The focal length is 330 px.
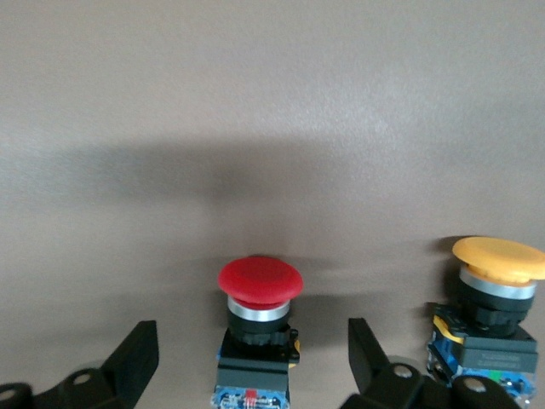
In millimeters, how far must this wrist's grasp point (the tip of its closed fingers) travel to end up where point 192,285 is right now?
38

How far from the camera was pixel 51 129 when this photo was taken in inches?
6.27

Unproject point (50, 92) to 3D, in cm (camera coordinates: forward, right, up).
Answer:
(15.6, -10.7, 5.4)

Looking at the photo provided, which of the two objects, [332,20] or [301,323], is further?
[301,323]

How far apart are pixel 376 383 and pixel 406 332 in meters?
0.087

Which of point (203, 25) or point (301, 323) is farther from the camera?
point (301, 323)

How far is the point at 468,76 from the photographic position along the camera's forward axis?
0.496 feet

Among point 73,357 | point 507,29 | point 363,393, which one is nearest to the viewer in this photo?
point 363,393

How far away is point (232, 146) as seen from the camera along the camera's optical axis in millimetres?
159

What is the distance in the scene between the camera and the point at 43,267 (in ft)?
0.564

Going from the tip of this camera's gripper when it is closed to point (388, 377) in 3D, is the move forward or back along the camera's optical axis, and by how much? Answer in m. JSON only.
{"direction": "back", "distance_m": 0.062}

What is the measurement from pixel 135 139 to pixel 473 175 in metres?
0.165

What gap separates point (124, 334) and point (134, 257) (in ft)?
0.146

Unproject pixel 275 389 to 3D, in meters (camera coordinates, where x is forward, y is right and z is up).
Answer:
(0.151, 0.000, -0.085)

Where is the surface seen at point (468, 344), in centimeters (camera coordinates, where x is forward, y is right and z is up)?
(14.5, 8.6, -6.2)

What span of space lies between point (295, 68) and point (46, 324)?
0.187m

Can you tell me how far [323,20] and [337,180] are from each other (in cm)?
7.3

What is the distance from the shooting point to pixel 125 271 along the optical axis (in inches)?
6.75

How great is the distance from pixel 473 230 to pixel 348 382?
4.11 inches

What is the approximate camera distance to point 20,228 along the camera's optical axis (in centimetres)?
16.8

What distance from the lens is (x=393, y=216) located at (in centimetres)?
16.4

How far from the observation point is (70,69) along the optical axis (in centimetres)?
15.4

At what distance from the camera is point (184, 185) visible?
163 mm

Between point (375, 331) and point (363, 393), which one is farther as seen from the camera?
point (375, 331)

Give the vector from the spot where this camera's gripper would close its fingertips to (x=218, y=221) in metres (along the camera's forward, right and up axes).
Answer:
(0.002, -0.017, 0.052)

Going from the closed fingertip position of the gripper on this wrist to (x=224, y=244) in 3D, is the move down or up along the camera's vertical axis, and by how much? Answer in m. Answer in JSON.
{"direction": "up", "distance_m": 0.040}

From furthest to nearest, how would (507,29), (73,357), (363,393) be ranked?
(73,357), (507,29), (363,393)
